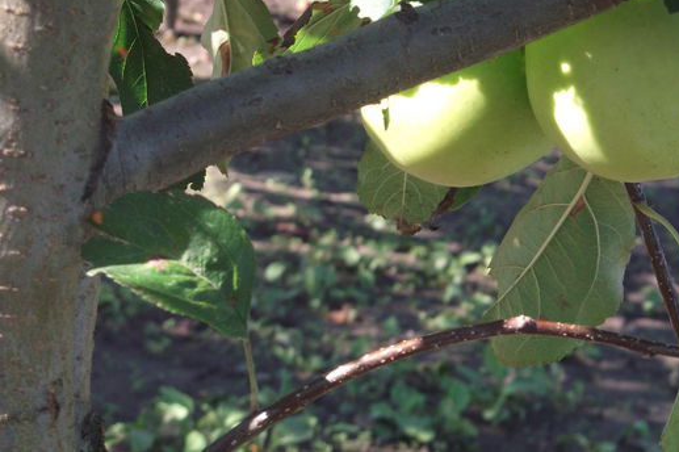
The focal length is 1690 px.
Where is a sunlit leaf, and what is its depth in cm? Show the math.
Location: (562, 259)
Endpoints: (515, 364), (599, 178)
Apparent size = √((599 − 515)² + (364 − 178)²) = 204 px
Real size ≈ 8.1 cm
Depth = focal length × real size ÷ apparent size = 1690 × 8.1 ÷ 204 = 67.1 cm
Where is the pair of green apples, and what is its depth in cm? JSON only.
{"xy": [578, 103], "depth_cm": 56.0}
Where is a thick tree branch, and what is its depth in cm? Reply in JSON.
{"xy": [447, 46], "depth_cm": 50.5}
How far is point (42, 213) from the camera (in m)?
0.500
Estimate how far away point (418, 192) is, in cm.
72.0
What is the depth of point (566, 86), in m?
0.562
